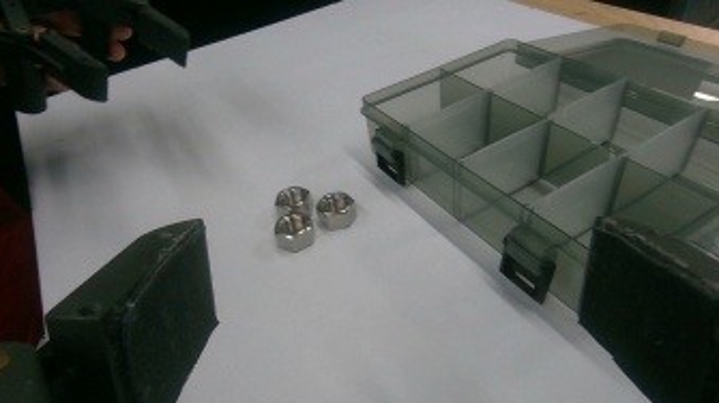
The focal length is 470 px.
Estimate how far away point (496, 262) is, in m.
0.239
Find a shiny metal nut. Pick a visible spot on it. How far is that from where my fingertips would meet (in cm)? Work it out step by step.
Where the fingertips would meet: pixel (400, 292), depth ≈ 11.2 cm
Shiny metal nut: pixel (335, 204), depth ≈ 28.1 cm
Ahead = object depth - fingertip depth = 28.1 - 11.2 = 16.9 cm
Right of the fingertips ≈ -2.5 cm
Down from the fingertips ≈ -4.1 cm
Straight-line distance = sqrt(ahead^2 + right^2 + down^2) = sqrt(16.9^2 + (-2.5)^2 + (-4.1)^2) = 17.6 cm
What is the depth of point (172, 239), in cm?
8.6
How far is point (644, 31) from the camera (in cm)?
39.7
